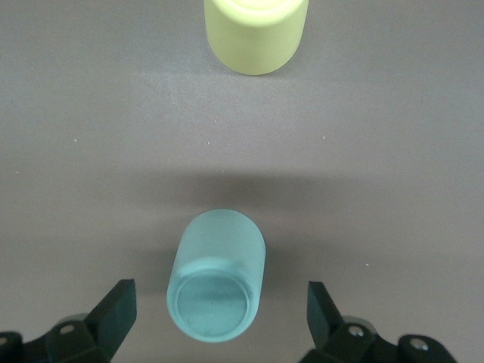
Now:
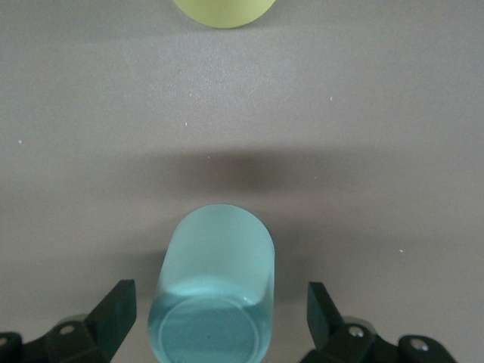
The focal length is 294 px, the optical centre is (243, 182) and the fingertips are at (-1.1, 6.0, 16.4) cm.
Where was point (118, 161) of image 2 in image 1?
[150, 165]
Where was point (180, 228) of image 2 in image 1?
[191, 224]
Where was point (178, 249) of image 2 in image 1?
[190, 239]
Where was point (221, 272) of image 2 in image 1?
[225, 257]
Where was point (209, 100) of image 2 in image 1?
[229, 126]
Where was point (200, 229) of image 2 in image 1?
[209, 226]
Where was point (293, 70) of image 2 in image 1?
[297, 112]
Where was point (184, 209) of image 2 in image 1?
[196, 211]
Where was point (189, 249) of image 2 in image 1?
[200, 239]
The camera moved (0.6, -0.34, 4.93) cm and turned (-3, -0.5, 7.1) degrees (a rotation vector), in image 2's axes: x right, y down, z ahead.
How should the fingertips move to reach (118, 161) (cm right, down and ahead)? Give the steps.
In image 1: (150, 165)
Lens distortion: small
Corrected for the turn = (150, 165) rotated by (3, 0.5, -7.1) degrees = (150, 161)
Shift in x = 150 - 118 = 32 px
Pixels from centre = 150 - 243 = -93 px
Depth = (focal length × move right - pixels from centre × move ahead) / shift = (294 × 0.6 - (-93) × 4.93) / 32 = (176.4 - (-458.49)) / 32 = 634.89 / 32 = 19.8 cm
Right of the camera = (x - centre x) × depth / focal length = (118 - 243) × 19.8 / 294 = -8.4 cm
Down from the camera = (y - centre y) × depth / focal length = (161 - 182) × 19.8 / 294 = -1.4 cm
Offset = (right, down, depth) - fingertips = (-8.4, -1.4, 19.8) - (-1.1, 6.0, 16.4) = (-7.3, -7.4, 3.4) cm
Between the fingers? no
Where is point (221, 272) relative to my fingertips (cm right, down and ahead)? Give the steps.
In image 1: (225, 257)
Lens distortion: small
Corrected for the turn = (225, 257) rotated by (3, 0.5, -7.1) degrees = (236, 242)
Shift in y = 242 - 272 = -30 px
Pixels from centre = 242 - 182 = 60 px
Depth = (focal length × move down - pixels from centre × move ahead) / shift = (294 × (-0.34) - 60 × 4.93) / (-30) = (-99.96 - 295.8) / (-30) = -395.76 / (-30) = 13.2 cm
Right of the camera = (x - centre x) × depth / focal length = (221 - 243) × 13.2 / 294 = -1.0 cm
Down from the camera = (y - centre y) × depth / focal length = (272 - 182) × 13.2 / 294 = 4.0 cm
Offset = (right, down, depth) - fingertips = (-1.0, 4.0, 13.2) - (-1.1, 6.0, 16.4) = (0.1, -2.0, -3.2) cm
Between the fingers? no
